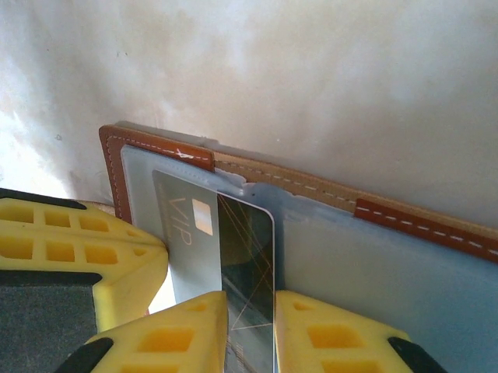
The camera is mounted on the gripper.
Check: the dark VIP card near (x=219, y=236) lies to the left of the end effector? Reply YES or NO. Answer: YES
